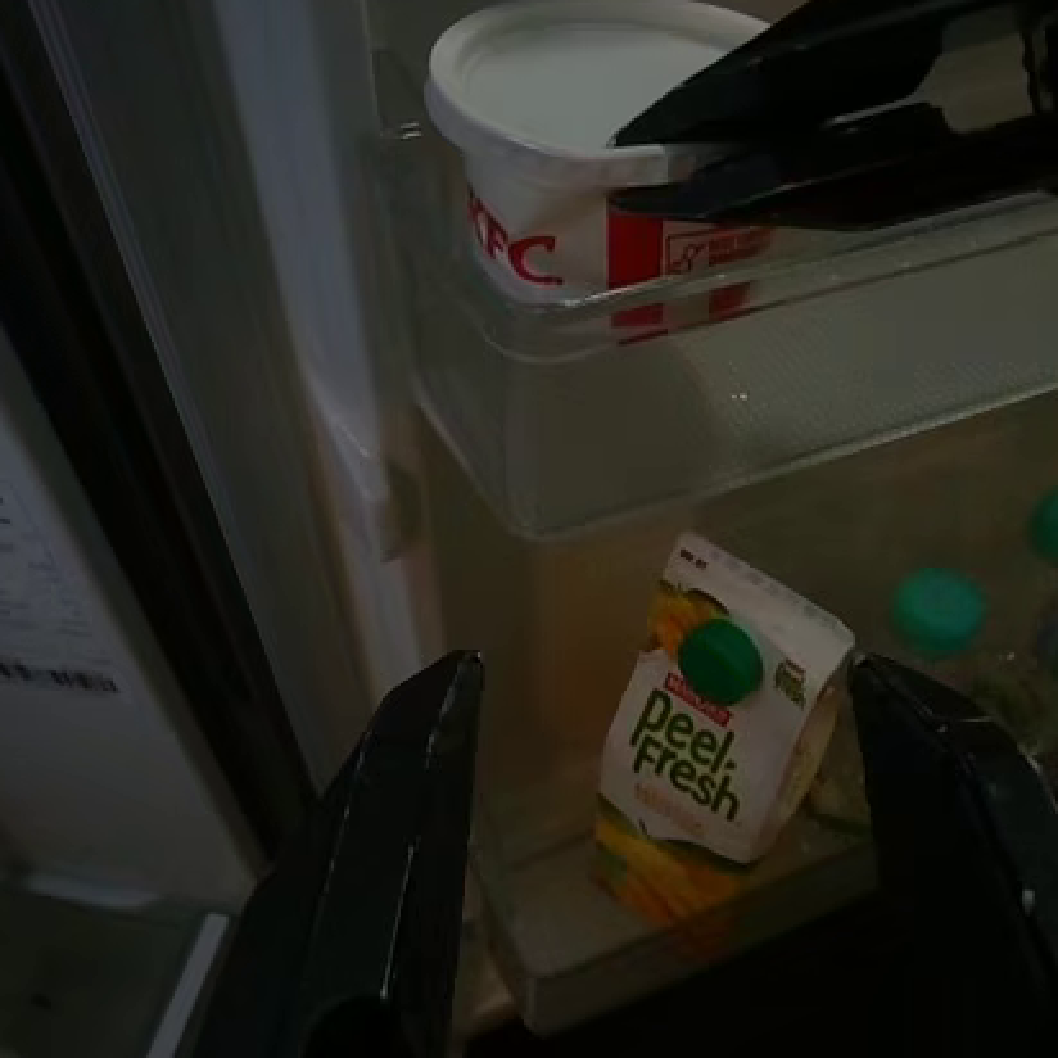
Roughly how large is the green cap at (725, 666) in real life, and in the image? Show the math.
Physical size: about 2.6 cm
Edge pixels: (694, 629), (748, 694)
Size in the image = sqrt((748 - 694)^2 + (694 - 629)^2) = 85 px
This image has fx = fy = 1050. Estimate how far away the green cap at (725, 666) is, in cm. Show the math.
Distance from the camera = focal length * physical size / size in the image = 1050 * 2.6 / 85 = 32.1 cm
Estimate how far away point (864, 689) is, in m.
0.107
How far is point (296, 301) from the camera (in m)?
0.222
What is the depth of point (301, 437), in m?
0.268
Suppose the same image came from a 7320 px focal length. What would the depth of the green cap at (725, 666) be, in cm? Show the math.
Distance from the camera = focal length * physical size / size in the image = 7320 * 2.6 / 85 = 223.9 cm
